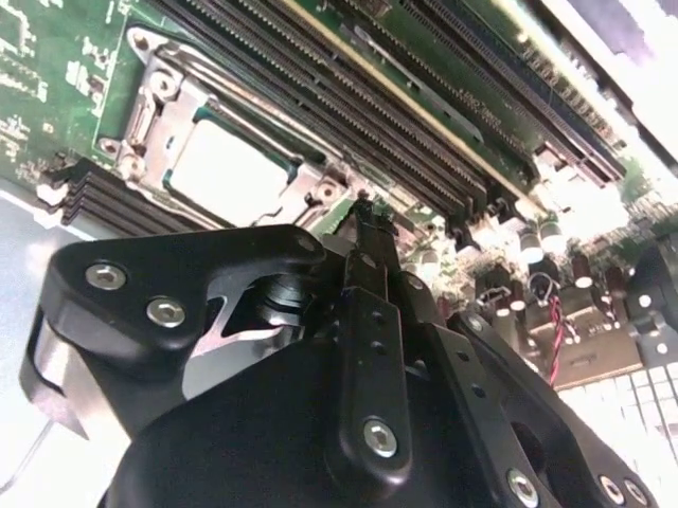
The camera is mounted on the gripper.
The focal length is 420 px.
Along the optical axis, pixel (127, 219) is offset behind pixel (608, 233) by 0.048 metres.
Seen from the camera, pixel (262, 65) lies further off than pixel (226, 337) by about 0.037 metres.
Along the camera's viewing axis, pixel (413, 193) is 0.159 metres out.
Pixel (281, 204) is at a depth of 0.174 metres.
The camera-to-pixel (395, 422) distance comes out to 0.065 metres.
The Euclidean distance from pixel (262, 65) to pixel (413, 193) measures 0.070 metres.
